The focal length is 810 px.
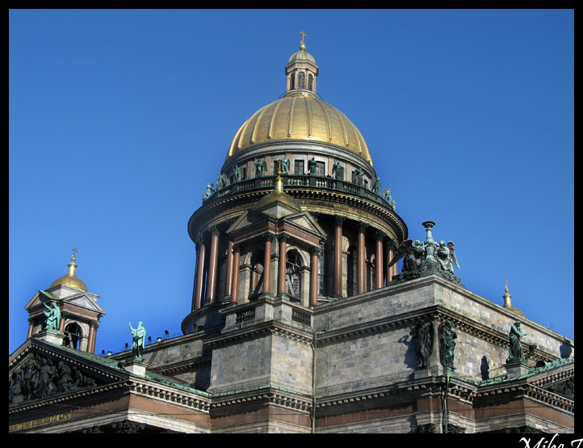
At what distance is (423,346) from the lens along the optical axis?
38.5 metres

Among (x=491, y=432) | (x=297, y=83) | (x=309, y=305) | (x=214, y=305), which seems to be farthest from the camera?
(x=297, y=83)

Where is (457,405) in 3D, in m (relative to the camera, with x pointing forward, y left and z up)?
(37.39, -7.70, -8.42)

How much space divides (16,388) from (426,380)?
24.7 m

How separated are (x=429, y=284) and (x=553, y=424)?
8.73 meters

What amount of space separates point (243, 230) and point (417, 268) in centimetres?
1073

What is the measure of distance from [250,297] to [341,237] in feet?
39.4

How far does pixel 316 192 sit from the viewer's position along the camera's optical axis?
56.9 m

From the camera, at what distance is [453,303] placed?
41.0m

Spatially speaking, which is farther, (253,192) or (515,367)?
(253,192)

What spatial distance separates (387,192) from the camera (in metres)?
63.9

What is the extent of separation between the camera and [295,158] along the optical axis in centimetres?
6069

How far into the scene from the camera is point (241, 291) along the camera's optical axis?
45.8m

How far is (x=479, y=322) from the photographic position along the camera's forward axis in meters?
41.9

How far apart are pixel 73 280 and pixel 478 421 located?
33.4 metres

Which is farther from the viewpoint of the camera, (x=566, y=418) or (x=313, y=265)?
(x=313, y=265)

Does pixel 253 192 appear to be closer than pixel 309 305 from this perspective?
No

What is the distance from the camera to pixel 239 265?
154 ft

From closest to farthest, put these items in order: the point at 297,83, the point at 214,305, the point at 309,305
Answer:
the point at 309,305 → the point at 214,305 → the point at 297,83

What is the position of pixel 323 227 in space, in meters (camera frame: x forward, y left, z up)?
(57.38, -2.27, -0.26)

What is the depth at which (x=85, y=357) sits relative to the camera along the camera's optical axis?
4396 cm

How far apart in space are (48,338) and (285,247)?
620 inches

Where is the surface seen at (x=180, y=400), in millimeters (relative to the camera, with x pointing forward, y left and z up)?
(40936, 5646, -8971)
